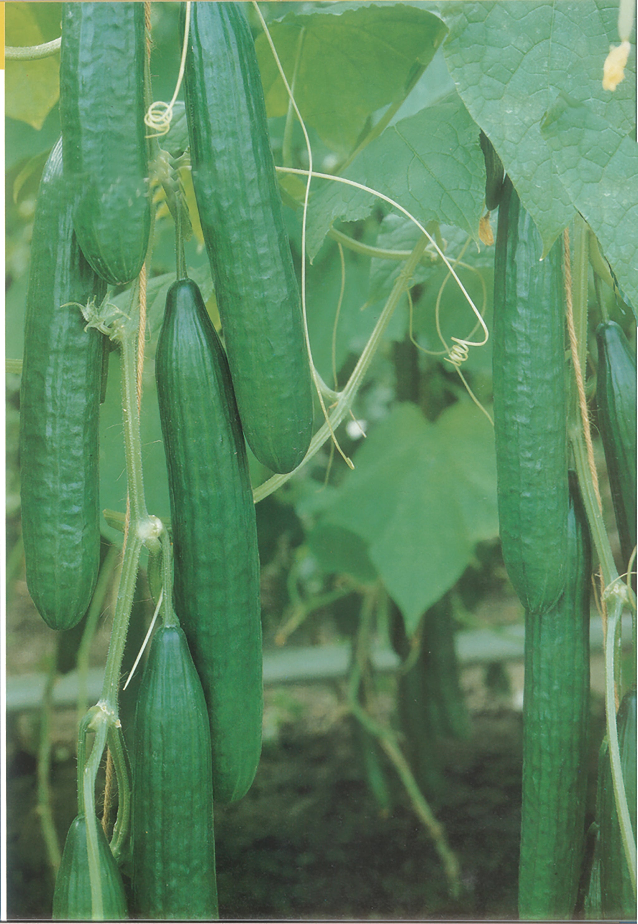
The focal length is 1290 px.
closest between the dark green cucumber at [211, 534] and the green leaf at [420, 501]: dark green cucumber
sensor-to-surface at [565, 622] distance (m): 0.898
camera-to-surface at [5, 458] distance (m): 0.935
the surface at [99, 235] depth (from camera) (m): 0.758
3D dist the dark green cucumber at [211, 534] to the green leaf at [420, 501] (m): 0.249
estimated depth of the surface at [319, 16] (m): 0.908
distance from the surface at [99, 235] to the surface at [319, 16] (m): 0.268
